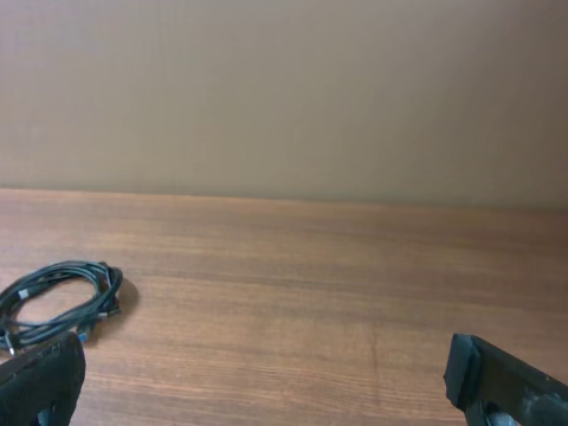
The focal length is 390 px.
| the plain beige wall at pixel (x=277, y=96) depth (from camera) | 577 millimeters. |
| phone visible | False. |
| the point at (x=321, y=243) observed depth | 515 millimeters. |
